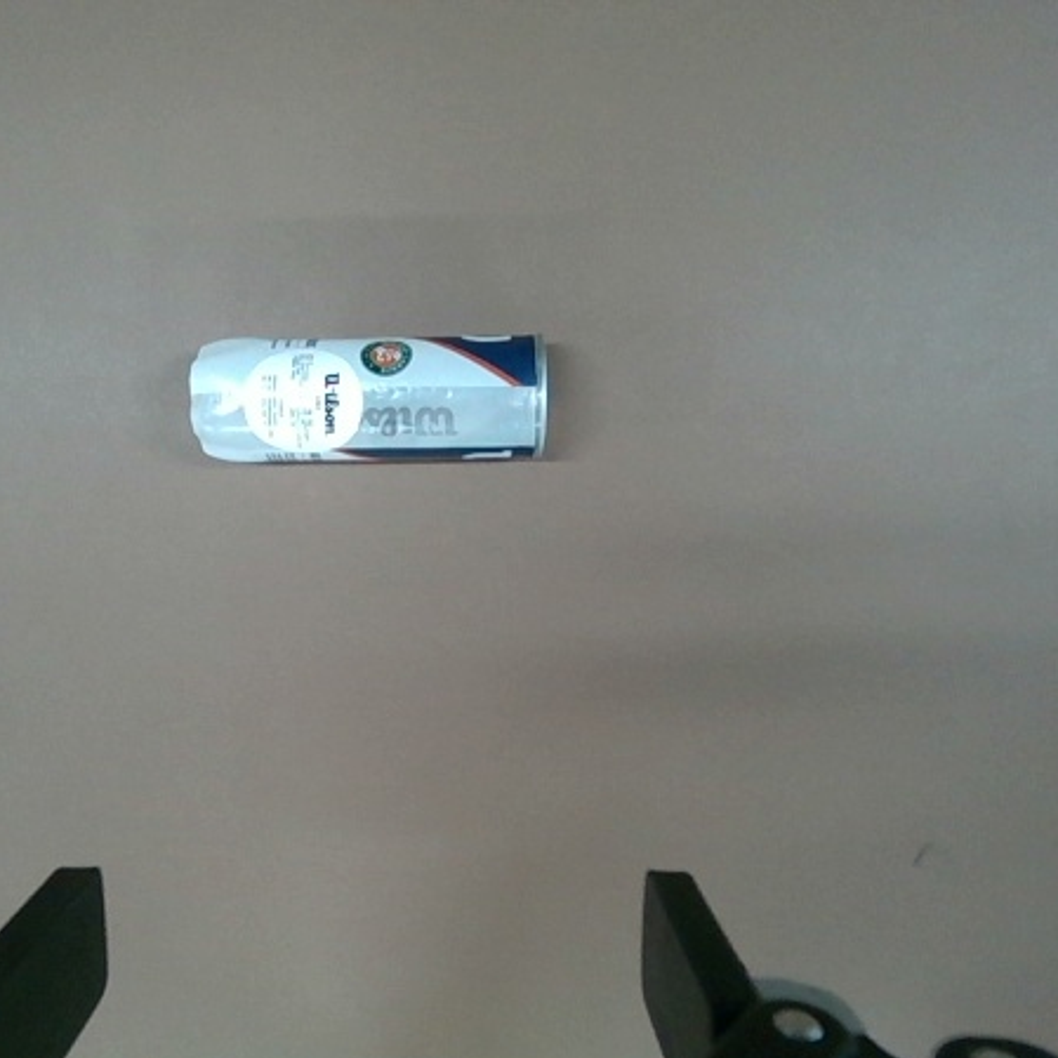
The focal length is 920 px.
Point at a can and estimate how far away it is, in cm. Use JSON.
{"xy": [269, 399], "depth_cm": 53.2}
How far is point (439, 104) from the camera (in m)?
0.574
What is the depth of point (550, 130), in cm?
57.5
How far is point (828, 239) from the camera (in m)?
0.582
